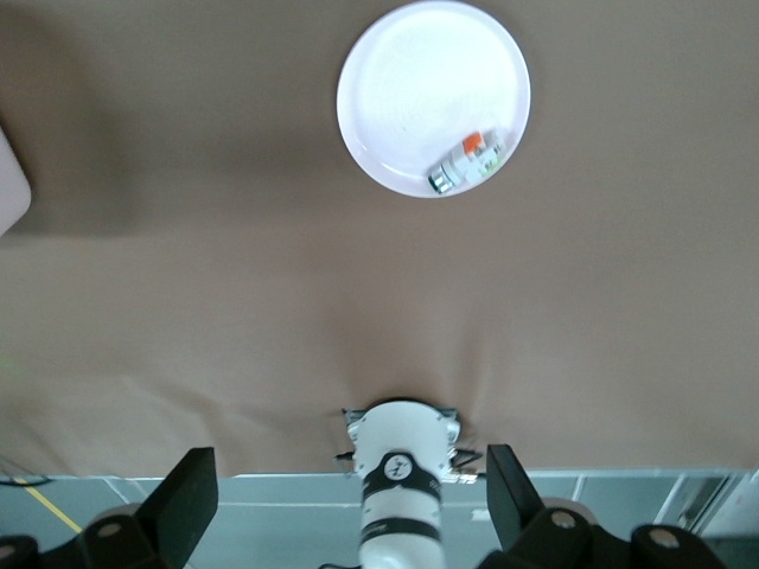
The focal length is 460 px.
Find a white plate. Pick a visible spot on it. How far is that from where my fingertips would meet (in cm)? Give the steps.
Where the fingertips would meet: at (351, 453), depth ≈ 16.4 cm
White plate: at (433, 76), depth ≈ 43.6 cm
Forward = object depth - fingertip depth = 43.6 - 16.4 = 27.2 cm
Right of the fingertips ≈ 6.0 cm
Down from the fingertips ≈ -26.0 cm
Distance = √(forward² + right² + down²) = √(27.2² + 6.0² + (-26.0)²) = 38.1 cm
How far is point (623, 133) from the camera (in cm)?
46.2
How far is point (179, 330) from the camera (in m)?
0.672
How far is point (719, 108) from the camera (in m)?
0.442
